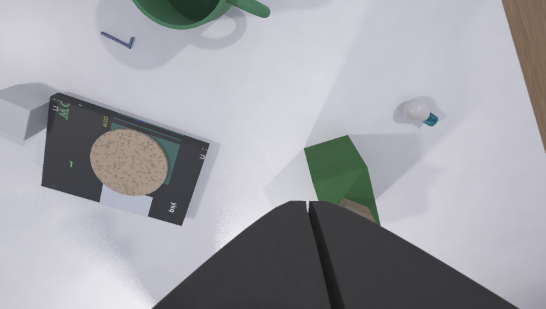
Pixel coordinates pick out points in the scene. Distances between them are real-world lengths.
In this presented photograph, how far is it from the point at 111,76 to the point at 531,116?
498 mm

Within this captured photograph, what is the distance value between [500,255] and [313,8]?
45.9cm

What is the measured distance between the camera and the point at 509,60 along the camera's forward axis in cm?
36.1

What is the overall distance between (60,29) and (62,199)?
220mm

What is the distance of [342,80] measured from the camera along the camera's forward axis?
1.201ft

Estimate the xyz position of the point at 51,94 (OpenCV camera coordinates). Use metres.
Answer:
(-0.253, -0.069, 0.366)

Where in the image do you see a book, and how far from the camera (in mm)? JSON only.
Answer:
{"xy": [80, 177], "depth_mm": 395}

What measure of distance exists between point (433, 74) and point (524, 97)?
11.9 centimetres

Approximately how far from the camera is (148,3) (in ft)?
0.861

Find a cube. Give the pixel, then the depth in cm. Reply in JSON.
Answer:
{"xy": [22, 112], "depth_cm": 33.4}

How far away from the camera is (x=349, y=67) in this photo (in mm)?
360

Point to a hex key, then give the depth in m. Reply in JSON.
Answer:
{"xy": [119, 41], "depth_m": 0.340}

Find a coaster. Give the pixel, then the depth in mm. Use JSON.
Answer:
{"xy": [129, 161], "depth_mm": 383}

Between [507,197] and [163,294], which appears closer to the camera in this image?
[507,197]

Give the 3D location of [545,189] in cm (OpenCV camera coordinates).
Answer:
(37.1, 4.8, 43.8)

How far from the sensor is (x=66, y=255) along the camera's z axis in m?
0.470

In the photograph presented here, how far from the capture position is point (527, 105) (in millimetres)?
384

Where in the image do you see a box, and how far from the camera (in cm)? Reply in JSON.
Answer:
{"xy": [340, 174], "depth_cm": 32.3}

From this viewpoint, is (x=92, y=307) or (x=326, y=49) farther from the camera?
(x=92, y=307)

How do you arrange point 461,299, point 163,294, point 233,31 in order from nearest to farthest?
point 461,299
point 233,31
point 163,294

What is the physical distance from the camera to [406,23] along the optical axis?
34.1cm

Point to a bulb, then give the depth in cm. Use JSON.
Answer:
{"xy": [419, 112], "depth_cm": 35.9}

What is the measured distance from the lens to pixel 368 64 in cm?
35.9
